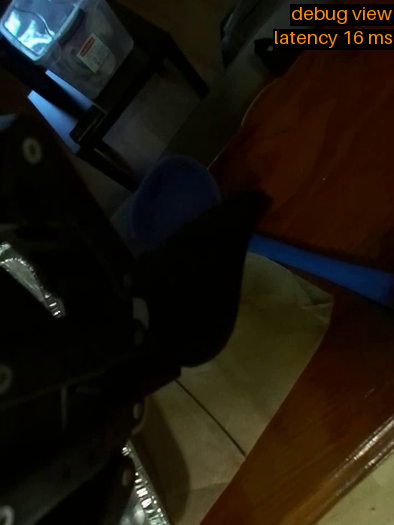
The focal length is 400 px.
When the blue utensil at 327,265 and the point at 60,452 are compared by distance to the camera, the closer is the point at 60,452.
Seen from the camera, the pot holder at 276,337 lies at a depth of 11.7 inches.
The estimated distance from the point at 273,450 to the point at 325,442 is 1.5 inches.
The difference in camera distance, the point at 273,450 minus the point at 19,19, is -45.1 inches.
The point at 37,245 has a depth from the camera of 4.2 inches.
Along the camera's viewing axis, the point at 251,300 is 12.4 inches out.
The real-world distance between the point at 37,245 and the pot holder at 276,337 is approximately 8.9 inches.
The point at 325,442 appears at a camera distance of 10.5 inches.
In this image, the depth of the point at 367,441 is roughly 10.1 inches.
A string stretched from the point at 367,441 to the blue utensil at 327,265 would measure 4.7 inches.
